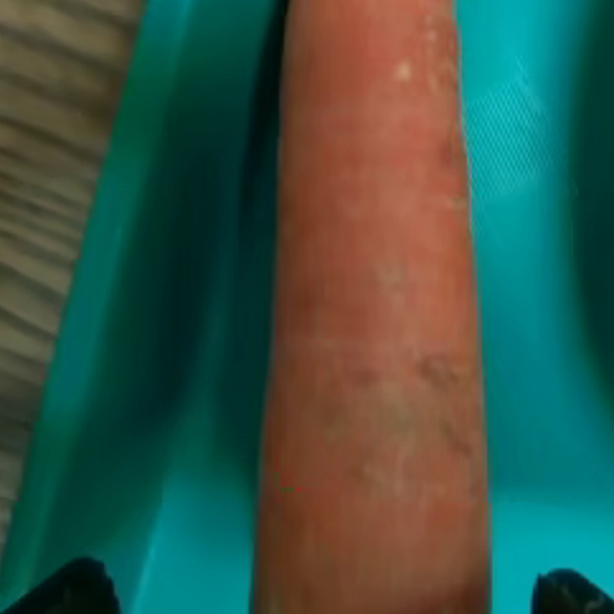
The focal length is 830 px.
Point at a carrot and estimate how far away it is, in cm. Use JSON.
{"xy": [371, 490], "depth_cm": 8.0}
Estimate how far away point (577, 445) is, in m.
0.114
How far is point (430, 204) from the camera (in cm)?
8.6
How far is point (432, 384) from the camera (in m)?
0.083
